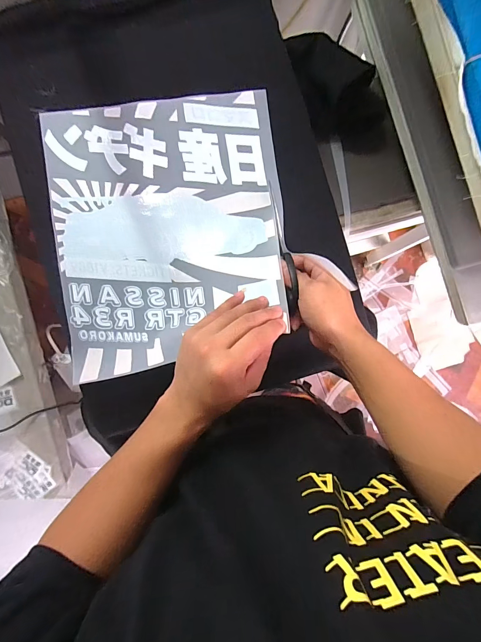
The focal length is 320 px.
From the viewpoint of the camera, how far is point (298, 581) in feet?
0.623

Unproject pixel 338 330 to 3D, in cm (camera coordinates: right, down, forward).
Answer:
(10.3, 1.0, 34.0)

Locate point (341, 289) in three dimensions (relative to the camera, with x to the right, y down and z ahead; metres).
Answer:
(0.111, -0.035, 0.356)

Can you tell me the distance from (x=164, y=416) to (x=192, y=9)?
0.542m

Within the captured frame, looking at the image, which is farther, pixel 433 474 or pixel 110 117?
pixel 110 117

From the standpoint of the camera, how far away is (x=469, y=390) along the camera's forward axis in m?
1.331

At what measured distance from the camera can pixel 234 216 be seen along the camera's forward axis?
1.436 feet

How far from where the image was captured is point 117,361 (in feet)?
1.355

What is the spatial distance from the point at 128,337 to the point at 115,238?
0.137m

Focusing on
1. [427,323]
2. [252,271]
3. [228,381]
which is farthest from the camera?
[427,323]

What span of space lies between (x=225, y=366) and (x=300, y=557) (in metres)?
0.144

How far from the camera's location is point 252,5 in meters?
0.446

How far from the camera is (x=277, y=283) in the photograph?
1.200 feet

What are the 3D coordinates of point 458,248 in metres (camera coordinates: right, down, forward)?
(0.309, -0.102, 0.459)

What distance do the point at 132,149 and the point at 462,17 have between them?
409 mm

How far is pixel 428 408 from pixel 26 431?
23.44 inches

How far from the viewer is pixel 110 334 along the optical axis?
0.429 m

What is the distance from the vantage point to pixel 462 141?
1.239 ft

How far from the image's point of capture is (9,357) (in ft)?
1.790

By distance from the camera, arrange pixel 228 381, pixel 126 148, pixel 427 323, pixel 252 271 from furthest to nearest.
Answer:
pixel 427 323 → pixel 126 148 → pixel 252 271 → pixel 228 381

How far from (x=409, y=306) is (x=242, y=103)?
1130 millimetres

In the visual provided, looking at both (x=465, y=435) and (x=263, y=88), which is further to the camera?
(x=263, y=88)

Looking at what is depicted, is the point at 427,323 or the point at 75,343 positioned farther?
the point at 427,323
